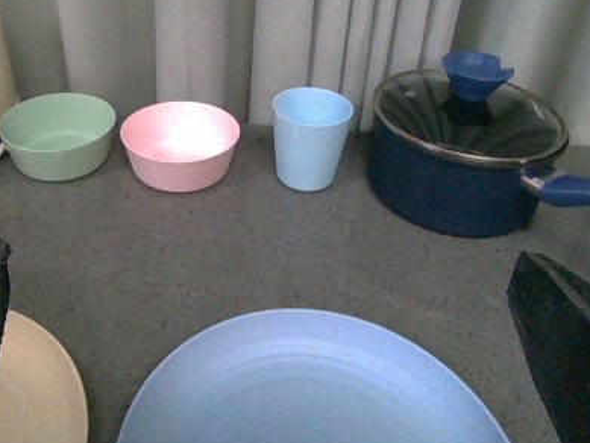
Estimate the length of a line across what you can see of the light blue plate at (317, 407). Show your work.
Physical size ≈ 20.8 cm
Edge pixels: (134, 399), (480, 399)
Size in pixels = 480 - 134 = 346 px
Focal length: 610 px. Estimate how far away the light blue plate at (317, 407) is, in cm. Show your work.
Distance = focal length * physical size / size in pixels = 610 * 20.8 / 346 = 36.7 cm
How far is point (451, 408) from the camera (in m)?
0.37
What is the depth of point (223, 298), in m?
0.47
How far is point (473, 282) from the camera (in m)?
0.49
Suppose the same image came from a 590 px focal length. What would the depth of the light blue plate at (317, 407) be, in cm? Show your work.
Distance = focal length * physical size / size in pixels = 590 * 20.8 / 346 = 35.5 cm
